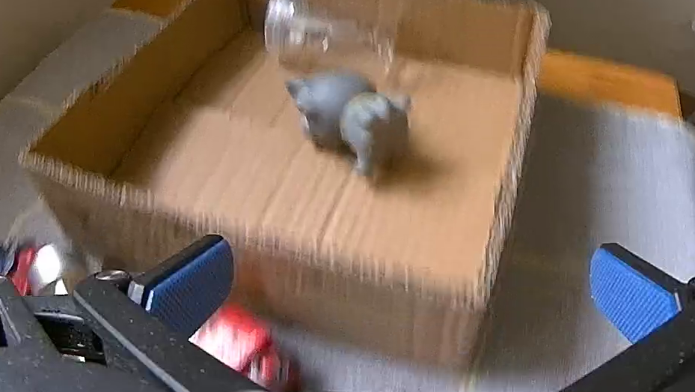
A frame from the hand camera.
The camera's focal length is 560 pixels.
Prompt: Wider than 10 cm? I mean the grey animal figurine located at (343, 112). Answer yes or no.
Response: No.

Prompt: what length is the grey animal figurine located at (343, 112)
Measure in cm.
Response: I make the grey animal figurine located at (343, 112) about 8.2 cm.

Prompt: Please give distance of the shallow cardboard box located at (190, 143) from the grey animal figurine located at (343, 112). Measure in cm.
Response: Estimated: 10.8 cm.

